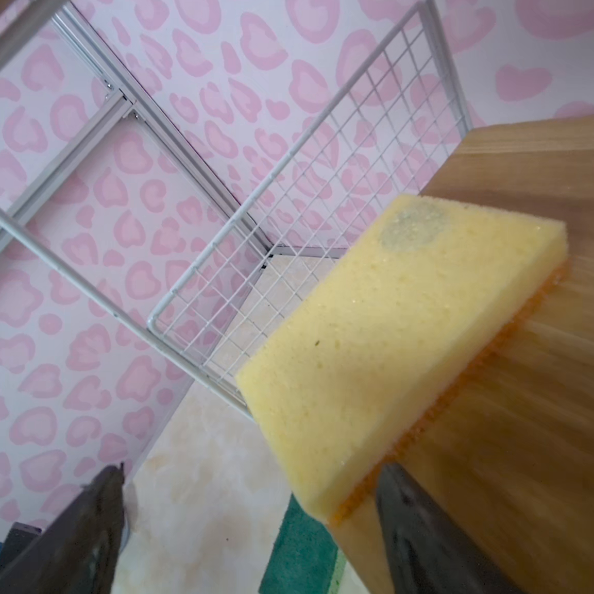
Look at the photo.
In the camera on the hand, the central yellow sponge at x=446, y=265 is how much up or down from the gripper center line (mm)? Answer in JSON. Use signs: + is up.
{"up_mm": 39}

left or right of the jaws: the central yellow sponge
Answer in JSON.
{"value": "right"}

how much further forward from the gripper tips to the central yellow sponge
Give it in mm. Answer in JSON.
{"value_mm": 51}

